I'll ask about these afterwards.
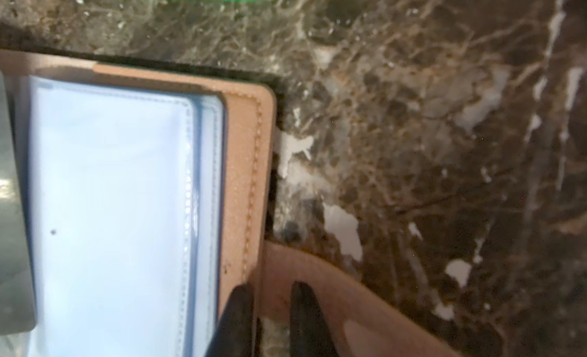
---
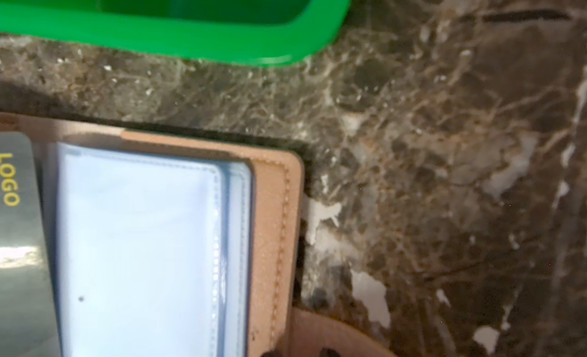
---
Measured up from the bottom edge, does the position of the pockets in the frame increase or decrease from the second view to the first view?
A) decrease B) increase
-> B
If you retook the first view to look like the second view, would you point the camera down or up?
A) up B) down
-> A
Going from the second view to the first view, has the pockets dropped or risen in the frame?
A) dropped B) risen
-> B
